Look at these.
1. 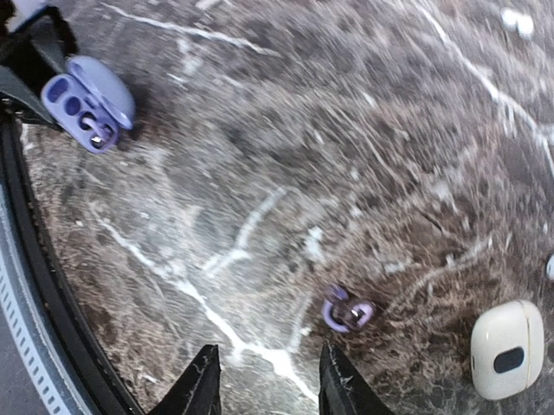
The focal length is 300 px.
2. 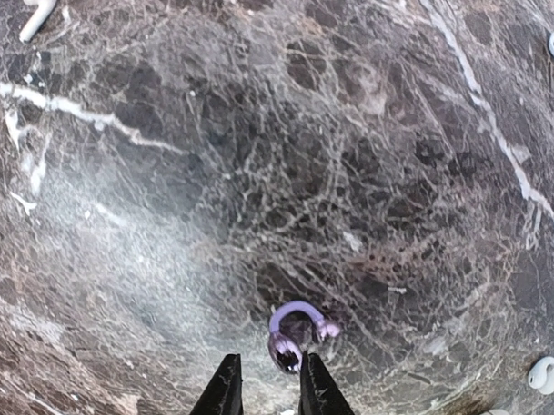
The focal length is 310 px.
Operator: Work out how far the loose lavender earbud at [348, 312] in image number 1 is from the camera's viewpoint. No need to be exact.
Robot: 6 inches
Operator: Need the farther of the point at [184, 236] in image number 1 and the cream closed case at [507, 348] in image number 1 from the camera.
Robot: The point at [184, 236] in image number 1
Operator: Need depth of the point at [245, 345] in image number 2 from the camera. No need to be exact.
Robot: 5 inches
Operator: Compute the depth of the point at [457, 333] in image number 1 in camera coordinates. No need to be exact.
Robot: 5 inches
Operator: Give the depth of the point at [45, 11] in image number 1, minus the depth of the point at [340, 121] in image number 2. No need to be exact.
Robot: 2 inches
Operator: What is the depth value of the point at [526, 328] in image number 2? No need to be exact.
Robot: 5 inches
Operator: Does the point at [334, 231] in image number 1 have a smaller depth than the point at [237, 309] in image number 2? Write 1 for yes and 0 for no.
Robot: 0
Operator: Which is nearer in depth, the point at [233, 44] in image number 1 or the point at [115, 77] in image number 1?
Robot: The point at [115, 77] in image number 1
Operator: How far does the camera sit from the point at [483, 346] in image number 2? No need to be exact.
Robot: 5 inches
